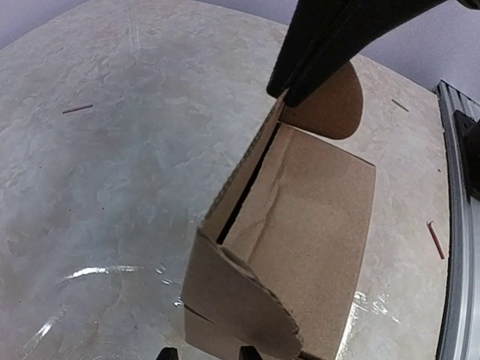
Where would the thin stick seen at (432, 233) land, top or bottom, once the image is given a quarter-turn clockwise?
Bottom
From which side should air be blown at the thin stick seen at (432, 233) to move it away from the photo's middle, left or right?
Left
